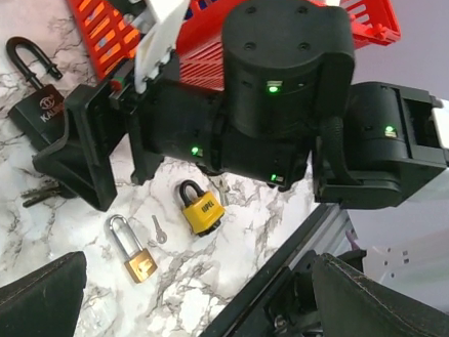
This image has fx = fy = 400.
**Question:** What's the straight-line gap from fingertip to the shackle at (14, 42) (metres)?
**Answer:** The shackle at (14, 42) is 0.338 m away.

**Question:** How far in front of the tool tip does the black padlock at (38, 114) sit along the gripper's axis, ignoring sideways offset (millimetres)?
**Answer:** Still 212 mm.

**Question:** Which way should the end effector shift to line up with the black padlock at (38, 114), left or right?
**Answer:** Left, that's it.

